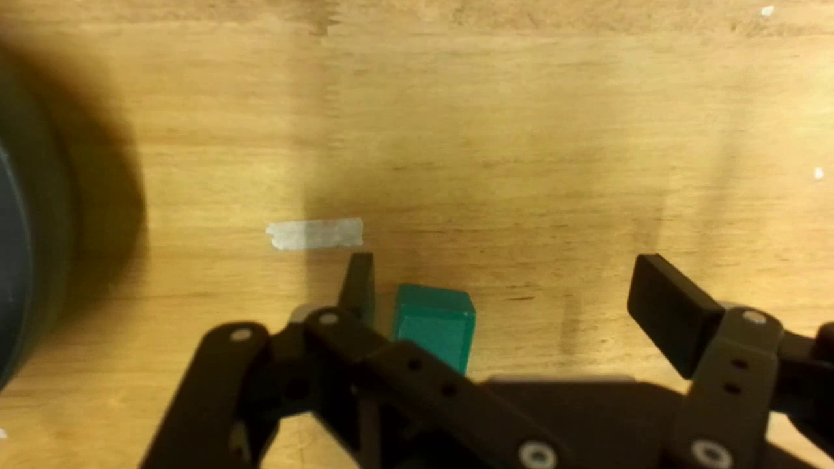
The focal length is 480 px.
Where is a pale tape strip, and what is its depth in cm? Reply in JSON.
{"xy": [316, 234], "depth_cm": 21.0}
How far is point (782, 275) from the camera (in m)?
0.224
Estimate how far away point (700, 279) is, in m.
0.223
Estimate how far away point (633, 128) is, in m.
0.203
